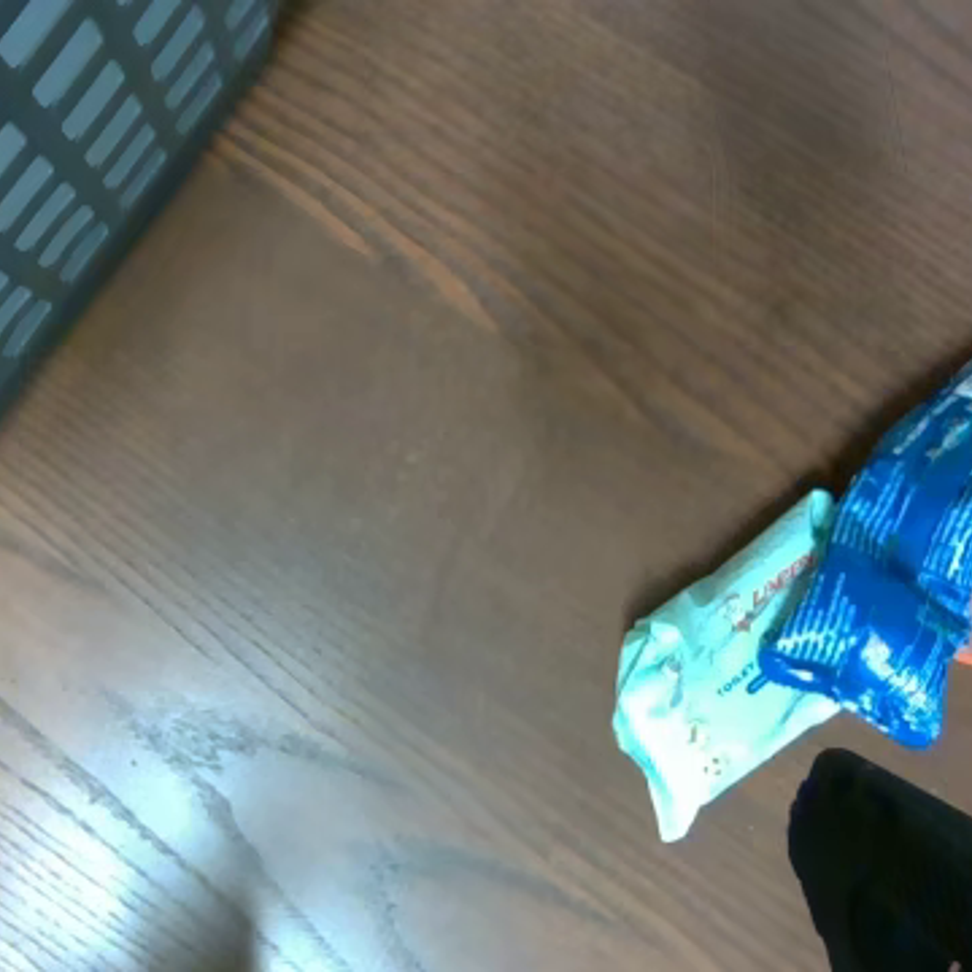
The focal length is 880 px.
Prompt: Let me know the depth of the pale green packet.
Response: 32.5 centimetres.

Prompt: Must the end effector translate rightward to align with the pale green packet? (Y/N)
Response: Y.

